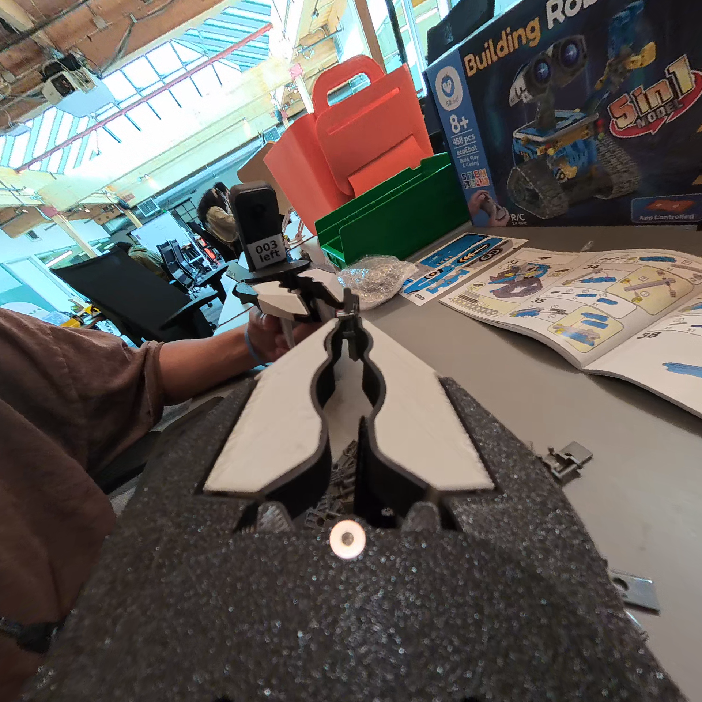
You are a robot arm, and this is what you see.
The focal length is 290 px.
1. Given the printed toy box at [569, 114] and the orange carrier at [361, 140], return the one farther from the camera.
orange carrier
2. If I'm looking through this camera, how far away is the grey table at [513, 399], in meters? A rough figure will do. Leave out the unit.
0.22
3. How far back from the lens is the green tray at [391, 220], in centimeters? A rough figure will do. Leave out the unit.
48
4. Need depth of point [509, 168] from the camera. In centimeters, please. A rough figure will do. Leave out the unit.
38
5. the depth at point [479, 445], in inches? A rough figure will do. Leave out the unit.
3
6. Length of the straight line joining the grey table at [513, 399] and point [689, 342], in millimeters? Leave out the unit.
103
